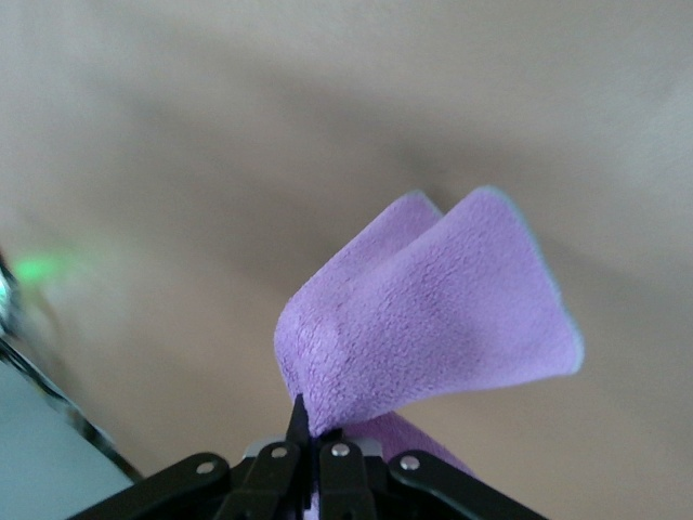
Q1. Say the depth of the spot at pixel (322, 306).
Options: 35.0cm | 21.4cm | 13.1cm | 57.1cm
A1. 21.4cm

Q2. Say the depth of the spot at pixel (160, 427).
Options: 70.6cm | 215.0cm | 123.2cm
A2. 70.6cm

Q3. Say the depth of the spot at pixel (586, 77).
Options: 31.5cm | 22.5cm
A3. 31.5cm

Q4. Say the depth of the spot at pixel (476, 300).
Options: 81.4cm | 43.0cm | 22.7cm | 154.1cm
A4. 22.7cm

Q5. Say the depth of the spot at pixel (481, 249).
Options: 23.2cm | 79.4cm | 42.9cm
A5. 23.2cm

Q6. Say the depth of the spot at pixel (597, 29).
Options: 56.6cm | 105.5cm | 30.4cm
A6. 30.4cm

